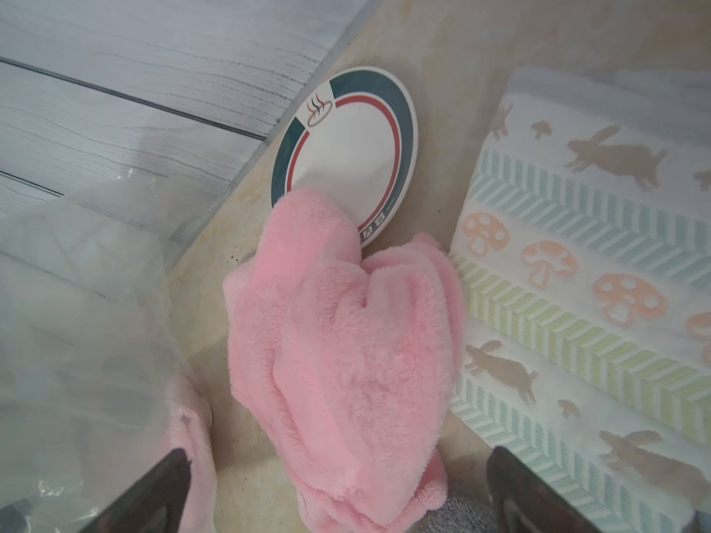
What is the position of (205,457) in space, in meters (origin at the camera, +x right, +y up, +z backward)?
(-0.156, -0.184, -0.294)

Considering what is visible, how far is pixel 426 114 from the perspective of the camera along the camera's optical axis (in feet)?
0.873

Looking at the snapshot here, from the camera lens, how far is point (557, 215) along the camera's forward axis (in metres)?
0.179

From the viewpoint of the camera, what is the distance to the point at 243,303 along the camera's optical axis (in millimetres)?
302

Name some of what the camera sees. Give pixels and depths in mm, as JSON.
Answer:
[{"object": "plate", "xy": [352, 153], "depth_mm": 296}]

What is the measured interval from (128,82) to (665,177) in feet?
1.464

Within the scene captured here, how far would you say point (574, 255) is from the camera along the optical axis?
0.575 feet

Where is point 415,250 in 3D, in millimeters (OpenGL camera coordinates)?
(39, 10, -199)

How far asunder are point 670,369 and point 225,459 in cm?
43.1

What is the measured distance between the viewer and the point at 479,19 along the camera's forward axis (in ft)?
0.827

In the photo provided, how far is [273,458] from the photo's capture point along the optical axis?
0.323 m

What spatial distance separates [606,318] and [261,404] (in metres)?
0.259

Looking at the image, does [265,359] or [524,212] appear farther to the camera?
[265,359]

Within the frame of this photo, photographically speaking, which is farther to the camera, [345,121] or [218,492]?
[218,492]

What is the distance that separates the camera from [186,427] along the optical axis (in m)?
0.297

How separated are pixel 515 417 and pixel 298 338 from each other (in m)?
0.142

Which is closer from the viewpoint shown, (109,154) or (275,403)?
(275,403)

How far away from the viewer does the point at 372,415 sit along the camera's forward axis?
0.603ft
